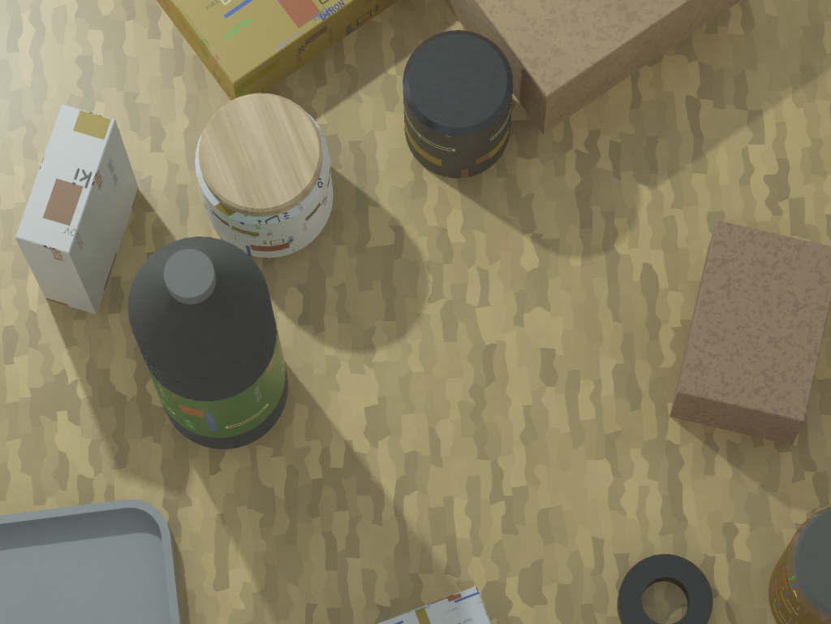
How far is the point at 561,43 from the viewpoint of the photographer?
85.14 inches

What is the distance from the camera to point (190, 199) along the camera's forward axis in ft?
7.32

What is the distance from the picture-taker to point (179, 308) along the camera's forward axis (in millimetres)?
1919

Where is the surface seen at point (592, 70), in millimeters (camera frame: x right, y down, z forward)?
(120, -164, 2169)

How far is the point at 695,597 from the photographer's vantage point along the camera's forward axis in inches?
84.29

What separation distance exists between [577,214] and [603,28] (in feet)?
0.45

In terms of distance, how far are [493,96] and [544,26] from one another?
0.07m

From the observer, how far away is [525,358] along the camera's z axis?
7.221 ft

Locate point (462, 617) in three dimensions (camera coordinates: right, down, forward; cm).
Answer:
(3.0, 19.9, 208.4)

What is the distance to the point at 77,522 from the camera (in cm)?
217.4

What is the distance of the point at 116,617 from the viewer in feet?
7.08

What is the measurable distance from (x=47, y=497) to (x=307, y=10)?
1.241 ft

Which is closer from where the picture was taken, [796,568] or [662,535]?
[796,568]

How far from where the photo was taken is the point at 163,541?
7.061 ft

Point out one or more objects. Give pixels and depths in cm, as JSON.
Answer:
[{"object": "box", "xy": [78, 209], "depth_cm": 205.9}, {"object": "jar", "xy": [264, 175], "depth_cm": 211.7}]

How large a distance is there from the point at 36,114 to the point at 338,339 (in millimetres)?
269
